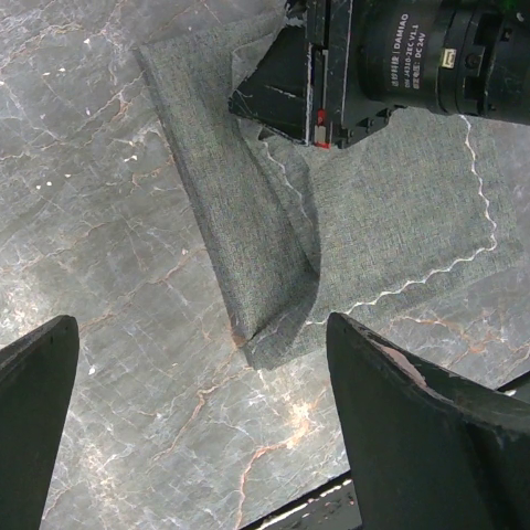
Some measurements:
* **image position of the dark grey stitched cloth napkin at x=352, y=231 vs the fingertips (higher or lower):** Higher.
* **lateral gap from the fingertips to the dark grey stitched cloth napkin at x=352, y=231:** 116 millimeters right.
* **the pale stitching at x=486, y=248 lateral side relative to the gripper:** Right.
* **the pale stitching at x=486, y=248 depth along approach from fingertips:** 173 millimeters.
